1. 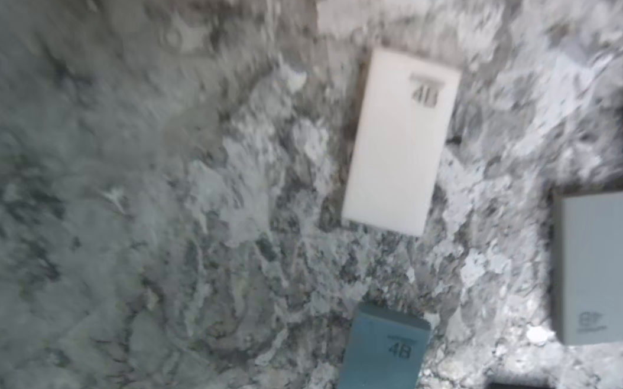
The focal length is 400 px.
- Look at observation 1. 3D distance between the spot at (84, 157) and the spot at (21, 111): 19 mm
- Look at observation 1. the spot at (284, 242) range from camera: 130 mm
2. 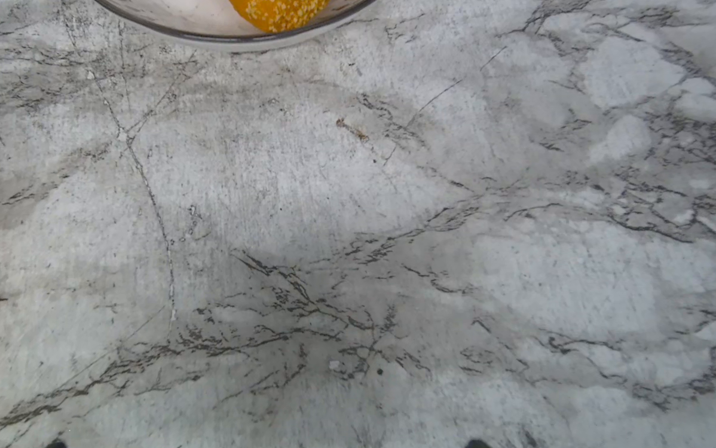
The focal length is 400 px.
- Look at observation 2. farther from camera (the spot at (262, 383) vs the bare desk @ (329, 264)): the bare desk @ (329, 264)
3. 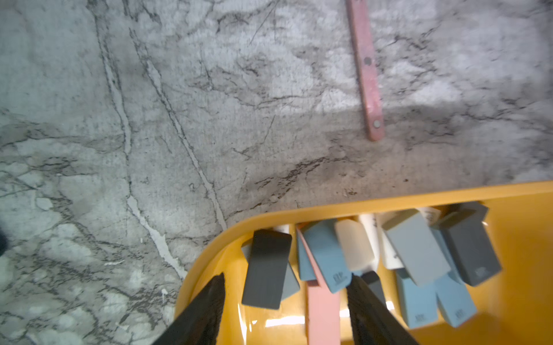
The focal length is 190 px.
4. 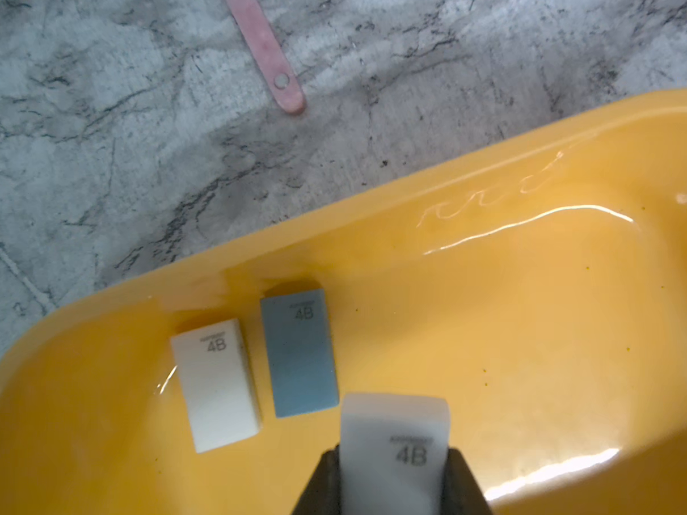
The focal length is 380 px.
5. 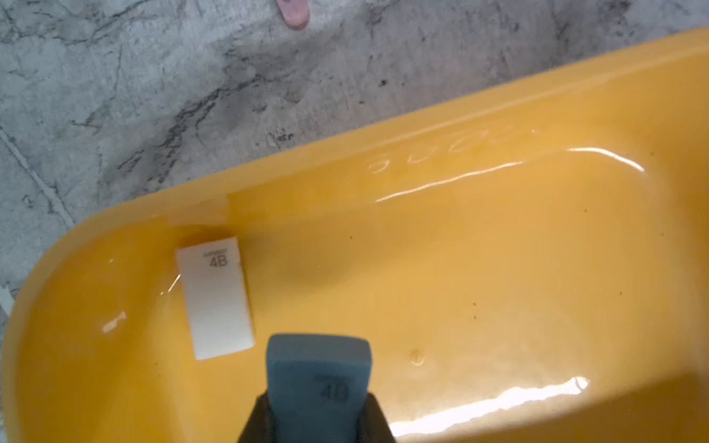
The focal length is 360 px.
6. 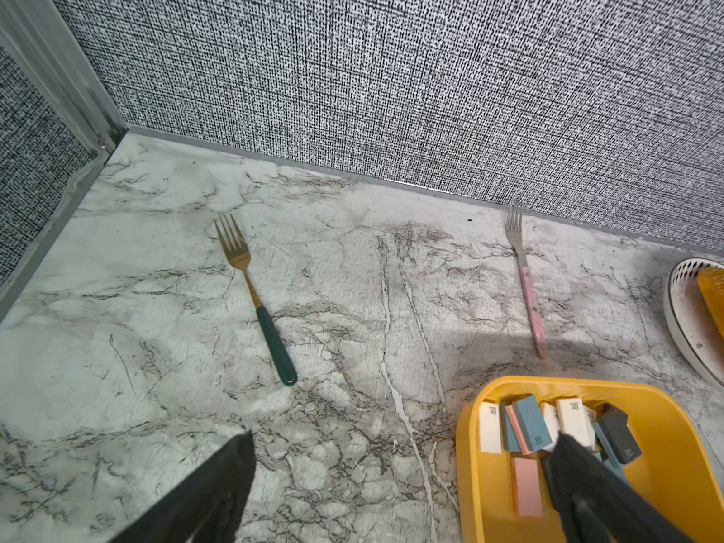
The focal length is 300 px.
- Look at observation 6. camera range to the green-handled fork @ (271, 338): 314 mm
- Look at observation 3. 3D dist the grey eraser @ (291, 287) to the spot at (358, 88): 144 mm
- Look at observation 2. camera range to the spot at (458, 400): 182 mm
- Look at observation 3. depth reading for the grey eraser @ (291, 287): 125 mm
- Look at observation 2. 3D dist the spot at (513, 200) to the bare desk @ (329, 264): 98 mm
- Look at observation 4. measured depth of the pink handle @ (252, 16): 154 mm
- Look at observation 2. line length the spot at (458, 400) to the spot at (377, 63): 167 mm
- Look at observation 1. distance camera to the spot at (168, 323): 142 mm
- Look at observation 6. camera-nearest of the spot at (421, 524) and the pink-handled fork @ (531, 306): the spot at (421, 524)
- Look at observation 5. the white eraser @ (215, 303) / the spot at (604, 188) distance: 160 mm
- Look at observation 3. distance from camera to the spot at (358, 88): 150 mm
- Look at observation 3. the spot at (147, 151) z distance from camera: 140 mm
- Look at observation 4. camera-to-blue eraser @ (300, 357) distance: 149 mm
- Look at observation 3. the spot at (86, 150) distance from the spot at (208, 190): 89 mm
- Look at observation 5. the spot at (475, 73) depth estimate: 150 mm
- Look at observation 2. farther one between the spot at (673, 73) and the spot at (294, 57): the spot at (673, 73)
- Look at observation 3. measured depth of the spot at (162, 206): 141 mm
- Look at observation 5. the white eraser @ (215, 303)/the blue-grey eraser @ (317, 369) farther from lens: the white eraser
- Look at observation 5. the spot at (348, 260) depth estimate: 149 mm
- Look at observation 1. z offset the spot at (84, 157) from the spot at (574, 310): 41 mm
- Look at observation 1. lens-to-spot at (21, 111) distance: 144 mm
